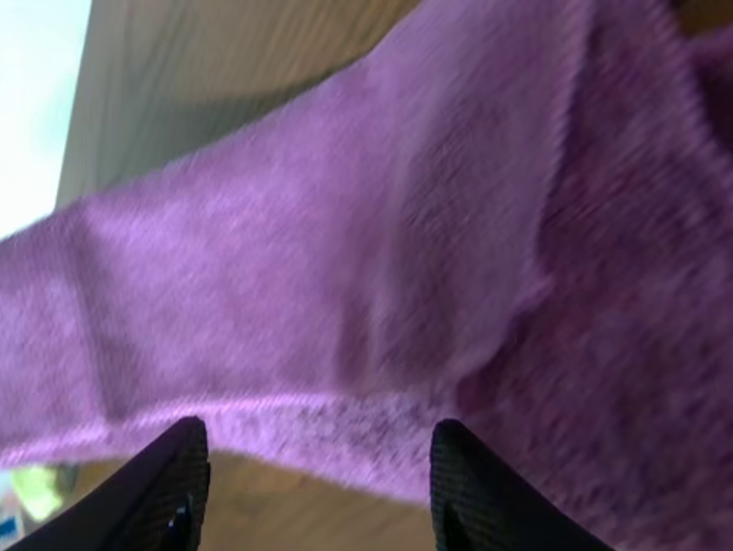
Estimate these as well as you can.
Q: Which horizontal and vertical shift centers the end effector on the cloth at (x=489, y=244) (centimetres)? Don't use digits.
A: four centimetres to the right and three centimetres up
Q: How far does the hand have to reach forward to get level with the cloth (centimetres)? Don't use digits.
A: three centimetres
